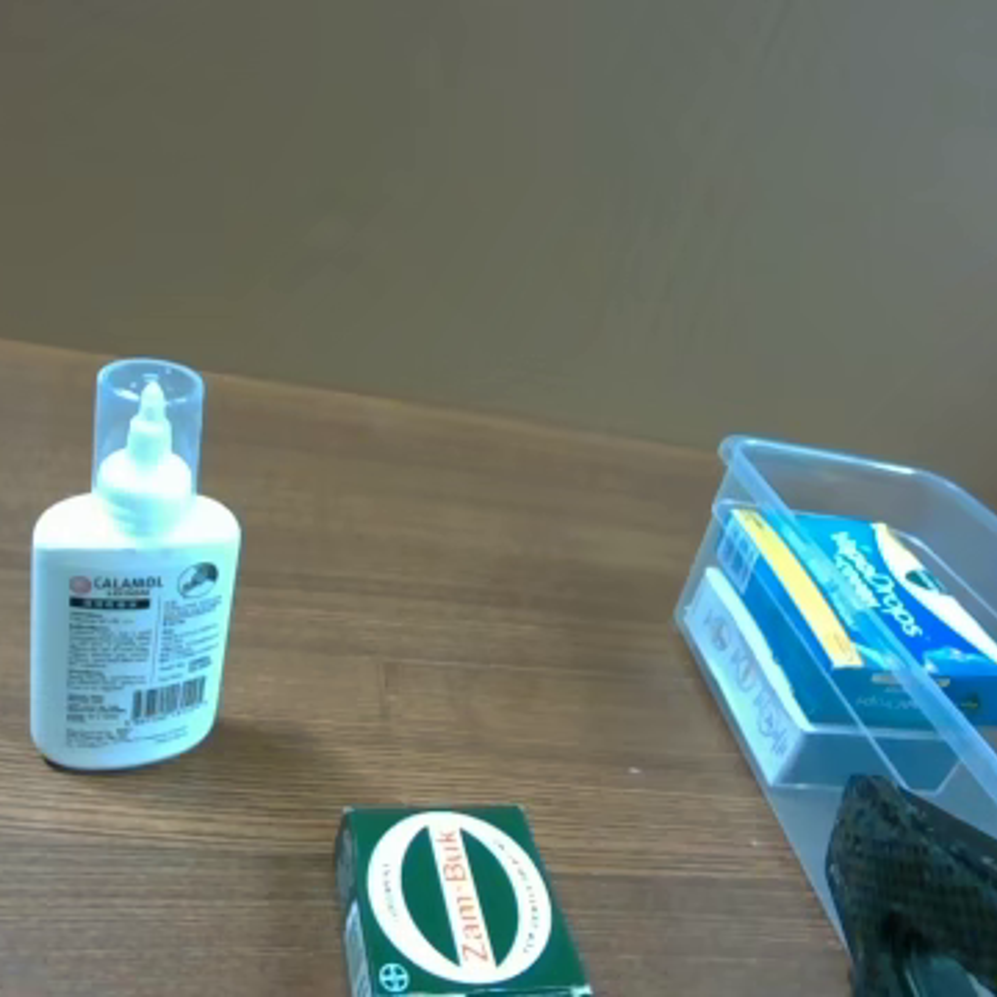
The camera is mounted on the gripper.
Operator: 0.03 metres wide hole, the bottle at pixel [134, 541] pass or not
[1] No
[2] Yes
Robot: [1] No
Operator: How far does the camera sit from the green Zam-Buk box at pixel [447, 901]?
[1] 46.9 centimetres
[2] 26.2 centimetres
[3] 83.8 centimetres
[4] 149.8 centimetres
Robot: [2] 26.2 centimetres
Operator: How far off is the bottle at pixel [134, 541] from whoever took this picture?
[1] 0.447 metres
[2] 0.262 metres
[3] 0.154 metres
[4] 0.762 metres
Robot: [2] 0.262 metres
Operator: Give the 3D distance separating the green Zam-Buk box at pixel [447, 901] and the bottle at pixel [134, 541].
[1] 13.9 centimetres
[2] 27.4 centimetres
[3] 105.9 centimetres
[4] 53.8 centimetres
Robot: [1] 13.9 centimetres
